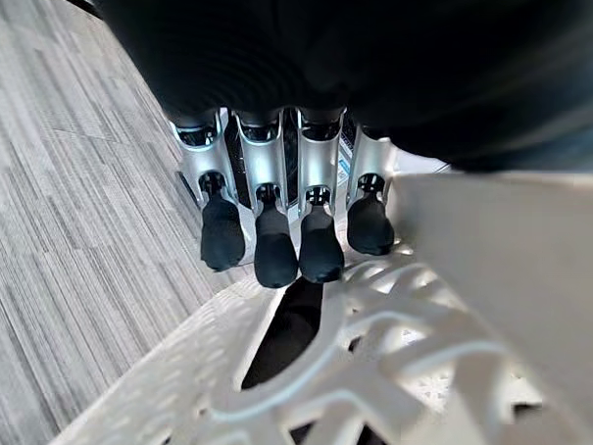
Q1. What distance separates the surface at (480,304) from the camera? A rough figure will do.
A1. The camera is separated from the surface at (480,304) by 7 centimetres.

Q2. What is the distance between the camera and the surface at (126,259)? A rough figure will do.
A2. Along the camera's viewing axis, the surface at (126,259) is 89 centimetres out.

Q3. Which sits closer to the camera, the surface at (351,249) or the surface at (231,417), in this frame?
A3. Of the surface at (231,417) and the surface at (351,249), the one nearer the lens is the surface at (231,417).

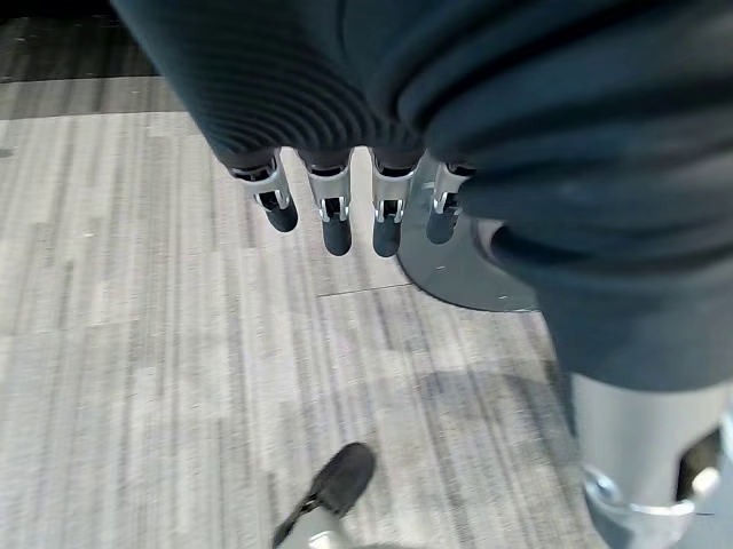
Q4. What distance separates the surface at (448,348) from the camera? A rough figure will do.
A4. The camera is separated from the surface at (448,348) by 62 centimetres.

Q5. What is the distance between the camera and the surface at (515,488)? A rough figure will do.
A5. Along the camera's viewing axis, the surface at (515,488) is 54 centimetres out.

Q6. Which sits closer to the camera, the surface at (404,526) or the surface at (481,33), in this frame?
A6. Of the surface at (481,33) and the surface at (404,526), the one nearer the lens is the surface at (481,33).

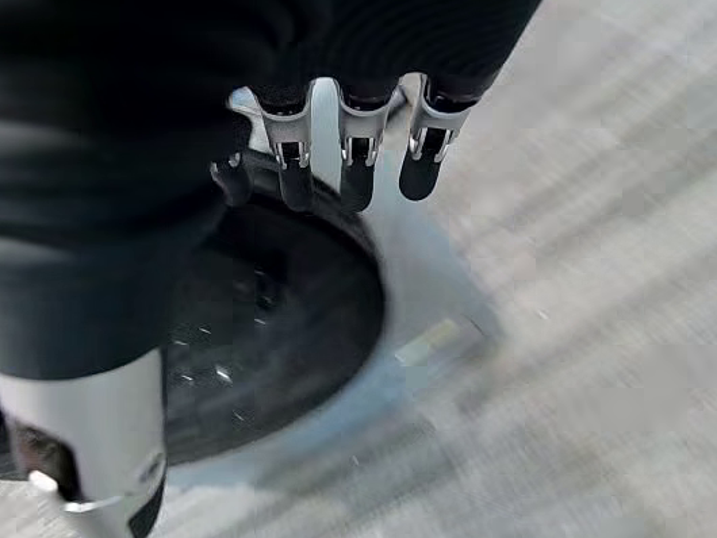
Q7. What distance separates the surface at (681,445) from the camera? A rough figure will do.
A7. The camera is separated from the surface at (681,445) by 50 centimetres.

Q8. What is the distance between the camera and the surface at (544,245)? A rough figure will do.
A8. Along the camera's viewing axis, the surface at (544,245) is 66 centimetres out.

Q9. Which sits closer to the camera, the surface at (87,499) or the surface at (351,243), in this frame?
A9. Of the surface at (351,243) and the surface at (87,499), the one nearer the lens is the surface at (87,499).

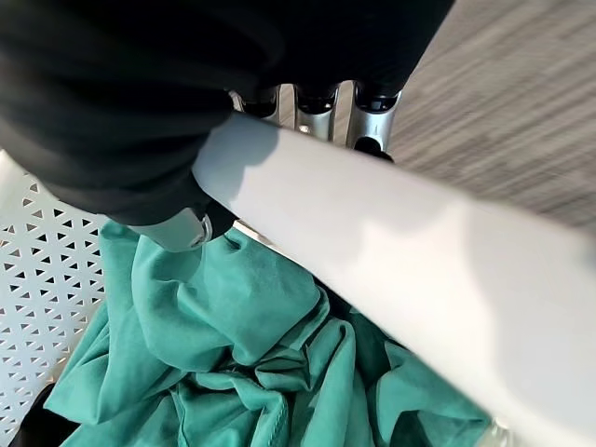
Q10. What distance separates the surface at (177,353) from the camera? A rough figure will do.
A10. The camera is separated from the surface at (177,353) by 15 centimetres.

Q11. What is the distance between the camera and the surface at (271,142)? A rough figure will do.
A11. Along the camera's viewing axis, the surface at (271,142) is 7 centimetres out.

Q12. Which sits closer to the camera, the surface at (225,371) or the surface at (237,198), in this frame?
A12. Of the surface at (237,198) and the surface at (225,371), the one nearer the lens is the surface at (237,198).

